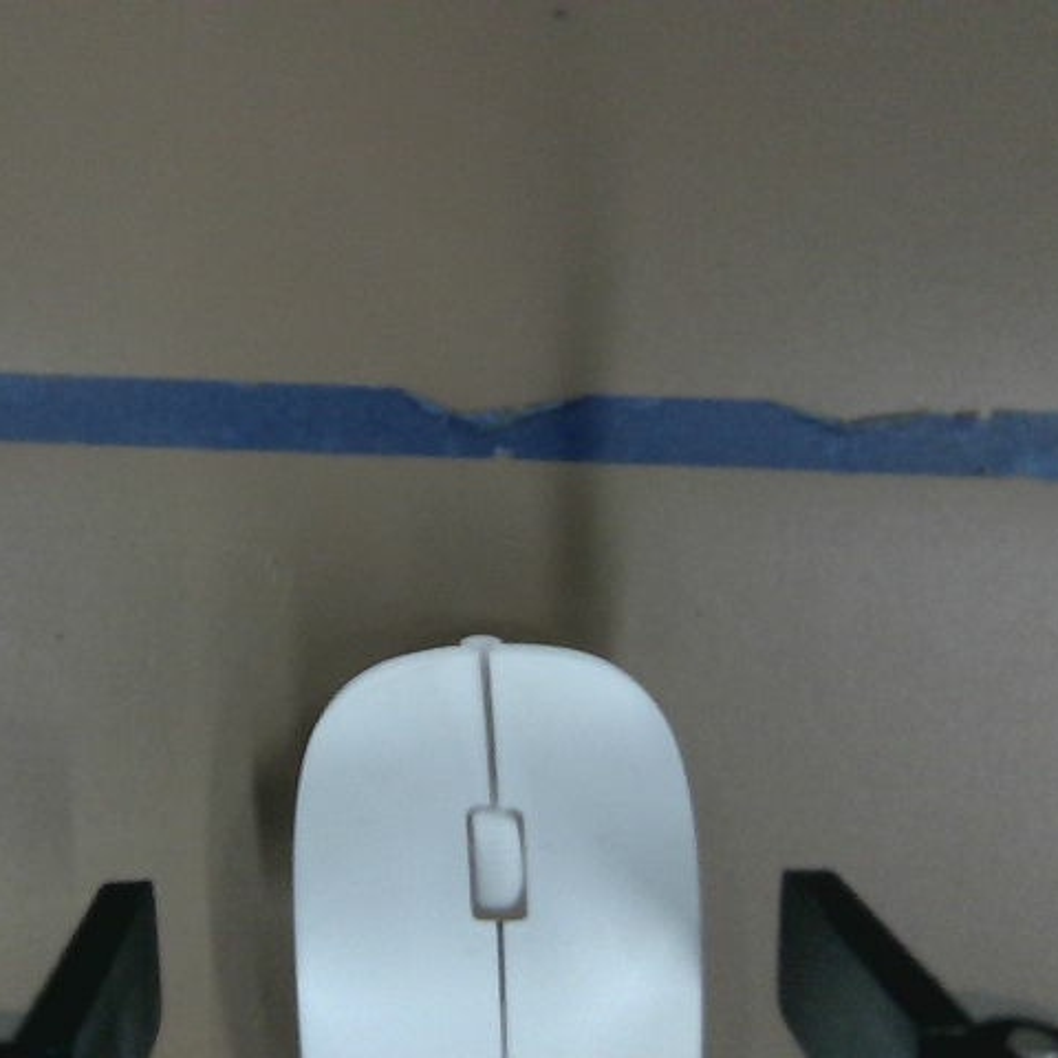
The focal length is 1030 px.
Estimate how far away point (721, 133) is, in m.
0.141
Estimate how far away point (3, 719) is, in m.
0.159
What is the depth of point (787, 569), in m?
0.155
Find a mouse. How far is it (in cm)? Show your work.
Location: (497, 871)
Opposite edges: (294, 847), (695, 847)
Size in the image = 695 - 294 = 401 px
Actual size ~ 5.6 cm
Distance from the camera = focal length * actual size / size in the image = 1030 * 5.6 / 401 = 14.4 cm
